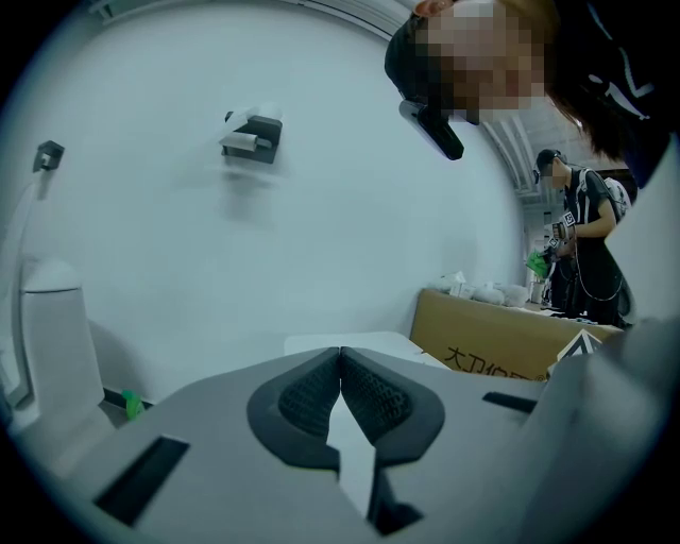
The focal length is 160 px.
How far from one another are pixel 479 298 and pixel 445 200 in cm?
56.5

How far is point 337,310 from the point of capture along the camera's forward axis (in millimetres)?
594

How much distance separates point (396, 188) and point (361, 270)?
0.396m

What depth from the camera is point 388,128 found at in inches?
23.29

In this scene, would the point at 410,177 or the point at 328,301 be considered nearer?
the point at 328,301

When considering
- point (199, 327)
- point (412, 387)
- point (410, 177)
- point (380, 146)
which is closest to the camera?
point (412, 387)

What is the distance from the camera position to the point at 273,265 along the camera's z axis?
0.494m

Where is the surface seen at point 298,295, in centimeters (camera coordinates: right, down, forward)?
(-14.2, 8.6, 53.3)

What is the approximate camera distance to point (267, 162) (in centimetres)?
44.7

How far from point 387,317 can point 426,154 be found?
0.872 m

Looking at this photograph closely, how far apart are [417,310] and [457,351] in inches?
10.88

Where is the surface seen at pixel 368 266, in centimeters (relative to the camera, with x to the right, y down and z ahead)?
(11.1, -1.8, 62.2)

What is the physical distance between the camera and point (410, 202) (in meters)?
0.670

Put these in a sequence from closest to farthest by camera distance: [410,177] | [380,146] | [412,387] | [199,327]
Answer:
[412,387]
[199,327]
[380,146]
[410,177]

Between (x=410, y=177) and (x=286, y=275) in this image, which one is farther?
(x=410, y=177)

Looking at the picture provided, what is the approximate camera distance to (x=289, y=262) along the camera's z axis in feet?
1.681

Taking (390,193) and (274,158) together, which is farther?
(390,193)

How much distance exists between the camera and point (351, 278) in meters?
0.599

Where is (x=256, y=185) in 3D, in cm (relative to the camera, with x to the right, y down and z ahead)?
(-26.7, -27.5, 44.7)

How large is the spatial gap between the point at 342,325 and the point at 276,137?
2.315 feet

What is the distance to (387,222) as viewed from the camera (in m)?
0.632

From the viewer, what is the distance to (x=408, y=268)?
2.301ft

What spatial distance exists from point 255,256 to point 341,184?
1.287 feet
